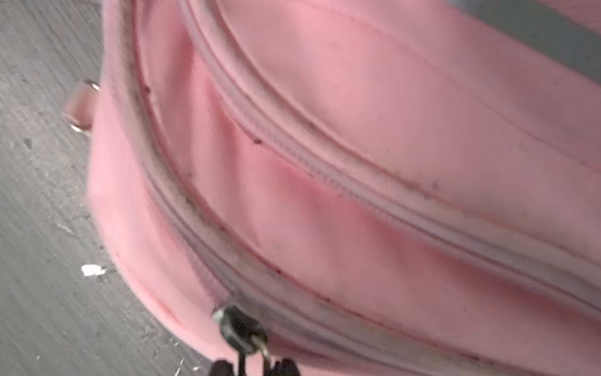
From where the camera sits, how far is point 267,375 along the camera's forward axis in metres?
0.09

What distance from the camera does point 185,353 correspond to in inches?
9.37

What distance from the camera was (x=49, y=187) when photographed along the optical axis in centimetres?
19.2

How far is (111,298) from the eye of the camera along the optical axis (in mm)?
218

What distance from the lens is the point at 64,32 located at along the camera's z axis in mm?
171

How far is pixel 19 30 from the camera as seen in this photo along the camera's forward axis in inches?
6.57

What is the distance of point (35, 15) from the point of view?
0.546ft

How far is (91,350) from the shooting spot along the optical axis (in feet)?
0.74

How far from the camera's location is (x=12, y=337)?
213 mm
